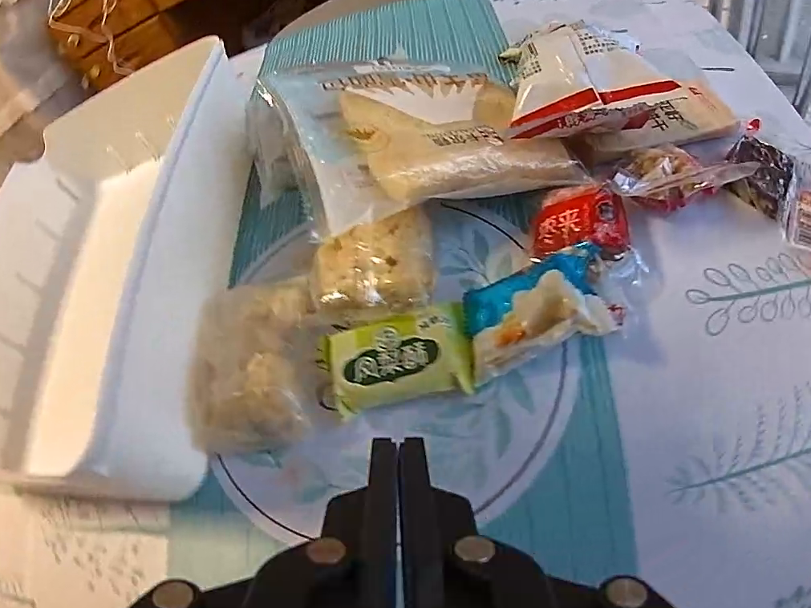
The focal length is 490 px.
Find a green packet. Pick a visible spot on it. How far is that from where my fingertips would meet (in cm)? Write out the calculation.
Where the fingertips would meet: pixel (398, 458), depth ≈ 12.9 cm
Green packet: pixel (396, 366), depth ≈ 21.9 cm
Forward = object depth − fingertip depth = 21.9 − 12.9 = 9.0 cm
Right of the fingertips ≈ 0.0 cm
Down from the fingertips ≈ -1.8 cm
Distance = √(forward² + right² + down²) = √(9.0² + 0.0² + (-1.8)²) = 9.2 cm
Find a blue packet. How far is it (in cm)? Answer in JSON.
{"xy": [541, 310], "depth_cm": 19.3}
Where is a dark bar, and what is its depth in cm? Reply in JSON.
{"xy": [785, 181], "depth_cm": 20.4}
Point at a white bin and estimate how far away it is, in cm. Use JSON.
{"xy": [71, 285], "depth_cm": 35.9}
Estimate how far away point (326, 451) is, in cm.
22.9
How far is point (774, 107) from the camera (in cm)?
24.5
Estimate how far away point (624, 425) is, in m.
0.195
